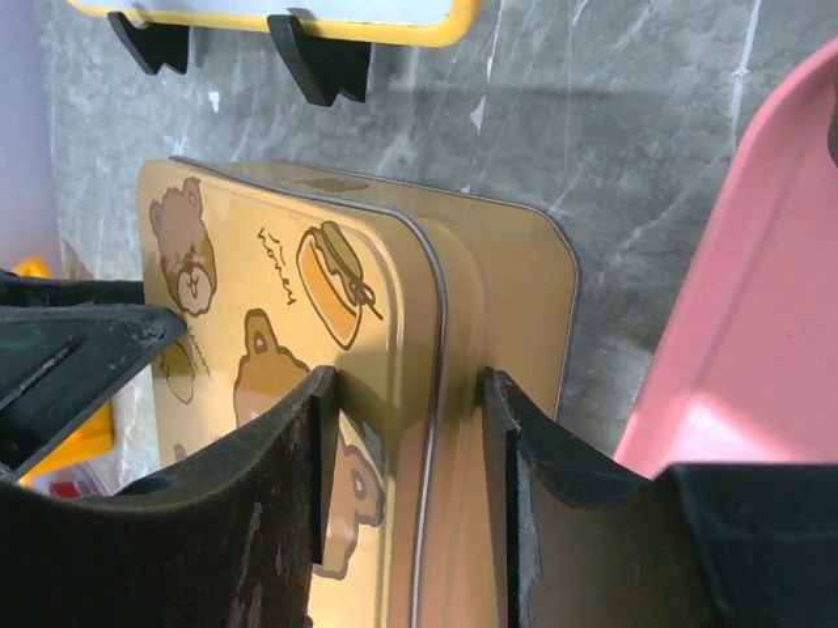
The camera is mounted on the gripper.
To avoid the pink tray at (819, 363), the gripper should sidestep left.
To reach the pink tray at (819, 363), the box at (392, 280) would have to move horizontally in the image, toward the right.
